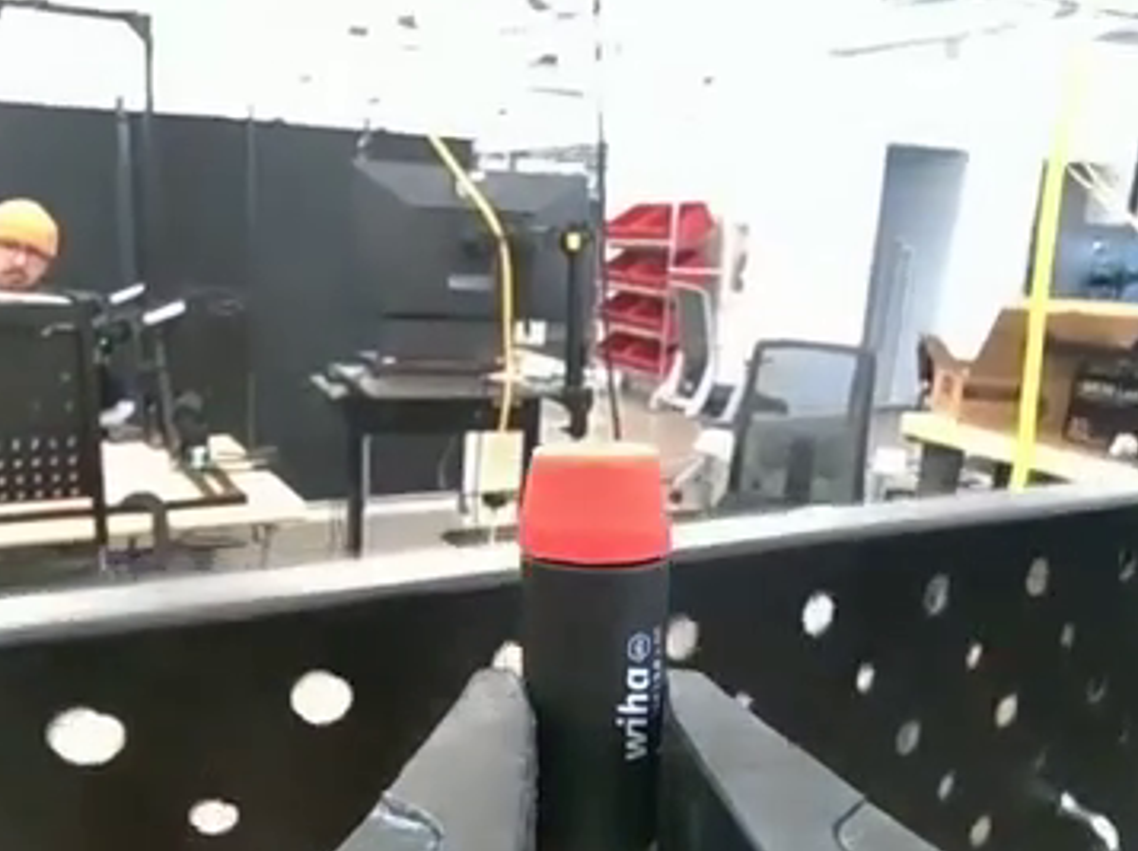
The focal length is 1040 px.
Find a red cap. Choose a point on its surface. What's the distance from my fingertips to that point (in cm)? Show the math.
Where the fingertips would meet: at (611, 723), depth ≈ 11.0 cm
Red cap: at (594, 521), depth ≈ 9.4 cm
Ahead = object depth - fingertip depth = 9.4 - 11.0 = -1.6 cm
Right of the fingertips ≈ -0.3 cm
Down from the fingertips ≈ -2.1 cm
Distance = √(ahead² + right² + down²) = √((-1.6)² + (-0.3)² + (-2.1)²) = 2.7 cm
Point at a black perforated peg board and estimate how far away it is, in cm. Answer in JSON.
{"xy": [84, 760], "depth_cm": 10.7}
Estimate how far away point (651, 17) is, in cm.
452.7
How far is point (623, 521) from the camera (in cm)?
9.5
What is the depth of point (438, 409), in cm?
263.3
